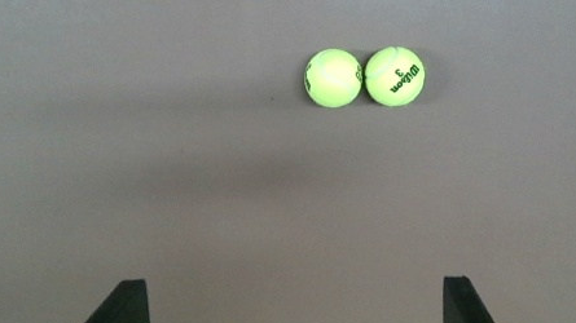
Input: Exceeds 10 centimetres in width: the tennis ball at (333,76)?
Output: no
